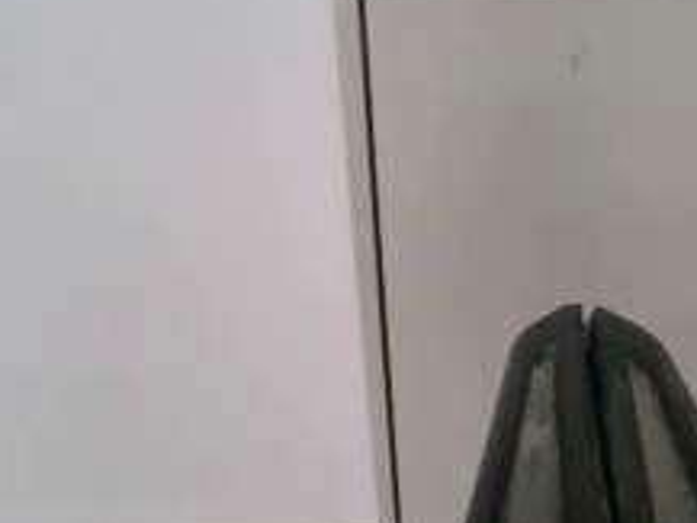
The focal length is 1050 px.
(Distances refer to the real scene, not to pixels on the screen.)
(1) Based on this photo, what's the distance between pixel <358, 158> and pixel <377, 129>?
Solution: Roughly 1.3 cm.
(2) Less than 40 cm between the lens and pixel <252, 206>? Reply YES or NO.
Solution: NO.
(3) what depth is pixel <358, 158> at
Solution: Roughly 39.5 cm.
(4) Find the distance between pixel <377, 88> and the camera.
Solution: Roughly 38.2 cm.
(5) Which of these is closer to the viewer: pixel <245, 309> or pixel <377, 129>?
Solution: Pixel <377, 129>.
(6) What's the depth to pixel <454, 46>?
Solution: Roughly 37.5 cm.
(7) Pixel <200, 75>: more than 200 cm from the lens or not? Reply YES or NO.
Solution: NO.
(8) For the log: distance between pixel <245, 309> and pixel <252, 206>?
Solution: Roughly 8.6 cm.
